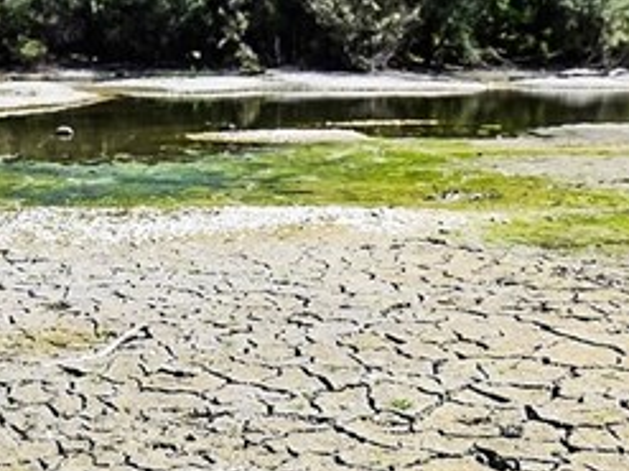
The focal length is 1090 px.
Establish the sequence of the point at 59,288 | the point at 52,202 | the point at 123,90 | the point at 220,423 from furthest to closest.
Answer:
the point at 123,90
the point at 52,202
the point at 59,288
the point at 220,423

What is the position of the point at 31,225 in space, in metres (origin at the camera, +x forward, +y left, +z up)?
(12.28, 3.26, 0.12)

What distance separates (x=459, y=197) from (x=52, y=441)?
33.7 feet

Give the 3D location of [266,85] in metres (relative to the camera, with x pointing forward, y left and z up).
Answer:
(44.79, 2.06, 6.09)

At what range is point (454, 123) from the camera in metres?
29.0

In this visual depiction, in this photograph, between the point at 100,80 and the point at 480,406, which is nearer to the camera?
the point at 480,406

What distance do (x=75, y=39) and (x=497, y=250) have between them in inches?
2030

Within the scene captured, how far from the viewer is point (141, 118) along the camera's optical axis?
30.1 metres

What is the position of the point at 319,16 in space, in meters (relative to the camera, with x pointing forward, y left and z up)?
(53.42, -0.07, 10.47)

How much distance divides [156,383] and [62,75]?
4844 cm

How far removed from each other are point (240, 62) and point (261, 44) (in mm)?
2776

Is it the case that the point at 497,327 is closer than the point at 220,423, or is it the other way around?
the point at 220,423

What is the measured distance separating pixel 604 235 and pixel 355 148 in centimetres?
996

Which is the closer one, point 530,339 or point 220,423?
point 220,423

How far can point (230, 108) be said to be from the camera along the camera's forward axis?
3419 centimetres

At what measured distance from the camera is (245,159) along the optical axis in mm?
20028

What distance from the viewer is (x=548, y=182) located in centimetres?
1716

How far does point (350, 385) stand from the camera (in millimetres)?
6780

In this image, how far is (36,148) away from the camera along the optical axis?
72.3 feet

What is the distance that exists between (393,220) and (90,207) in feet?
12.9

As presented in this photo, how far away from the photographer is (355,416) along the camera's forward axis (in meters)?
6.27

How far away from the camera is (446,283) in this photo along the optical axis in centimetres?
956

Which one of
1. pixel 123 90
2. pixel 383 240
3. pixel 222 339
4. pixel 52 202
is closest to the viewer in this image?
pixel 222 339
